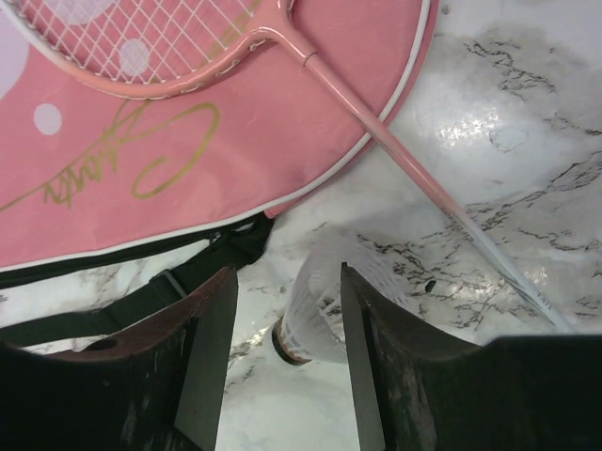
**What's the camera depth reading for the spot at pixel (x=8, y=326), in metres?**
~0.269 metres.

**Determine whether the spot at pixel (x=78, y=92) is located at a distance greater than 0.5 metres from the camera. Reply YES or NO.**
NO.

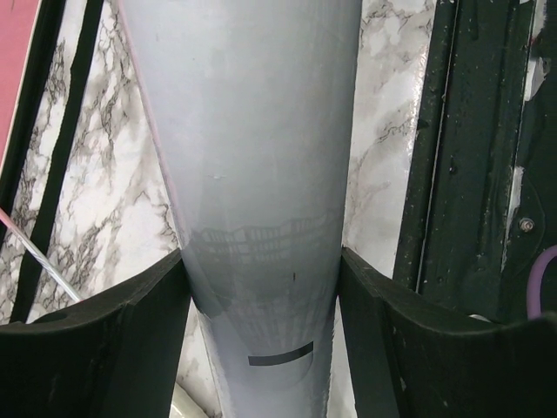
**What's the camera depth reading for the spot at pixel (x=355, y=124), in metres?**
~0.315 metres.

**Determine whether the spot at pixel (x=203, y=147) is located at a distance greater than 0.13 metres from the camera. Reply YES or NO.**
NO.

